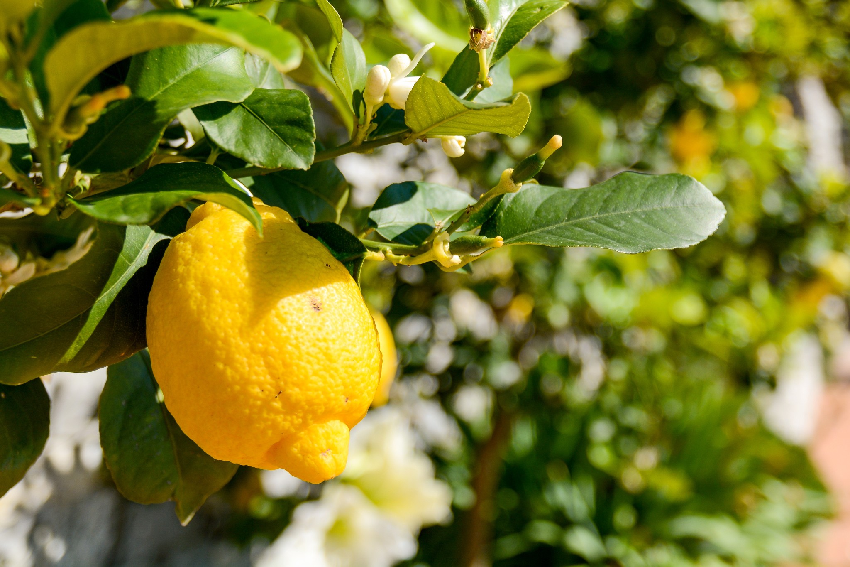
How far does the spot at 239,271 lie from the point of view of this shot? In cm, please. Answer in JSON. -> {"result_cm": 24.0}
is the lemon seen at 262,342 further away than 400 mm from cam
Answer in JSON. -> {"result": false}
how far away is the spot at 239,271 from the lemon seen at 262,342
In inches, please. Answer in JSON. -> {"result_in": 1.0}
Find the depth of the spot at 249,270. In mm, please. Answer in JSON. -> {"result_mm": 241}
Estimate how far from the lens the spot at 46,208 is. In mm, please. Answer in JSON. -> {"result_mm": 218}
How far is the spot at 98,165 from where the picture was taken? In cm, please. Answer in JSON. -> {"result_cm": 23.6}
